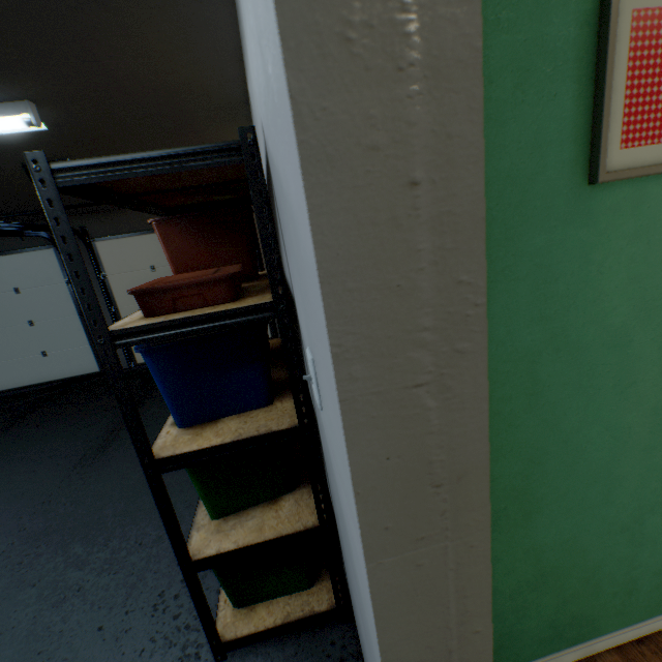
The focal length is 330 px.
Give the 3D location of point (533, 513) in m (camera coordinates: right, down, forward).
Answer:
(0.56, 0.50, 0.92)

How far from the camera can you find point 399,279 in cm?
38

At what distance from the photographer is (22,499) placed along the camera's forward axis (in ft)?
8.86

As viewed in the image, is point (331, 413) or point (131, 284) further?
point (131, 284)

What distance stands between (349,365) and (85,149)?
2.83m

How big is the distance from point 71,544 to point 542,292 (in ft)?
9.83

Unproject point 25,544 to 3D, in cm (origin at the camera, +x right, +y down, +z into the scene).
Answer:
(-206, 144, 223)

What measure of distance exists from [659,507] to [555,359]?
69cm

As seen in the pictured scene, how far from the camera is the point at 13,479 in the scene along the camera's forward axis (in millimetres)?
2984

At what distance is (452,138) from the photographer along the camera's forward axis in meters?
0.35

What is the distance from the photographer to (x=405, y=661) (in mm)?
555

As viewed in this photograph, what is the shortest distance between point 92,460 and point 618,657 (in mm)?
3745

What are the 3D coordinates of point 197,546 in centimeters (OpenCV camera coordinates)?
(-54, 87, 134)

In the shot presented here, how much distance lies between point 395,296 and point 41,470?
4057 mm

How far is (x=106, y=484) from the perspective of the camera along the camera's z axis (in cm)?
271

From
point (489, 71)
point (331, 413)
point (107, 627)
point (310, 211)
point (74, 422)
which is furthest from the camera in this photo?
point (74, 422)

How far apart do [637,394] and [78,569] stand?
287 cm

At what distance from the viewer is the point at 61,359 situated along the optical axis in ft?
17.7

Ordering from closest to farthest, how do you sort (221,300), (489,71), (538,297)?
(489,71) → (538,297) → (221,300)

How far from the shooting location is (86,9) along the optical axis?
3.43 ft

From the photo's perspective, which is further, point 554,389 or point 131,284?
point 131,284

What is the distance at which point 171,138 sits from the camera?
7.57ft

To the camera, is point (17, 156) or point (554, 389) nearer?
point (554, 389)
